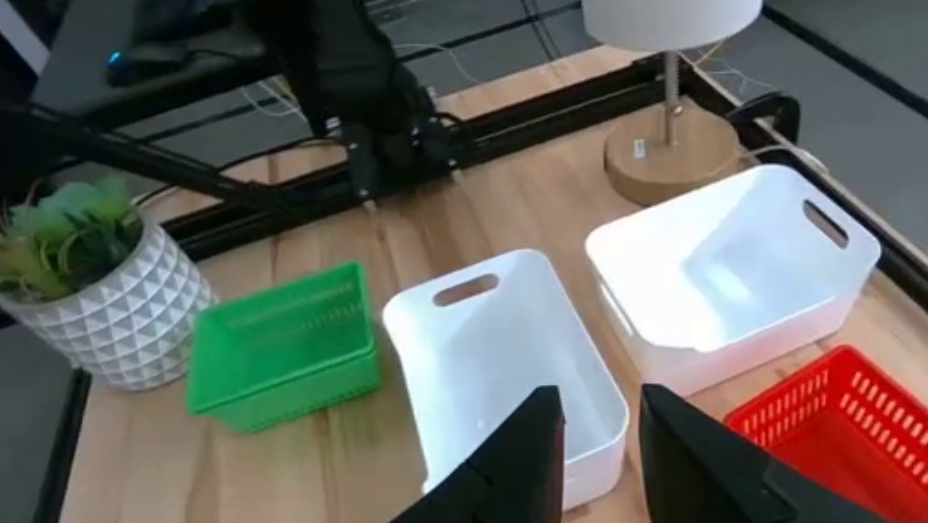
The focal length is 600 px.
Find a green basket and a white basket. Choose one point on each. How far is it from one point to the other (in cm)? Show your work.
Green basket: at (283, 355), depth: about 55.3 cm
White basket: at (730, 285), depth: about 53.8 cm
Difference across the image: about 41.7 cm
Depth difference = 55.3 - 53.8 = 1.5 cm
Distance = sqrt(difference across the image^2 + depth difference^2) = sqrt(41.7^2 + 1.5^2) = 41.7 cm
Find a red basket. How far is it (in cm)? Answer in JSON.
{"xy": [837, 419], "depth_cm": 43.8}
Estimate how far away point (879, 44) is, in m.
2.410
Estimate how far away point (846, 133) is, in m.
2.066
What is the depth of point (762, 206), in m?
0.531
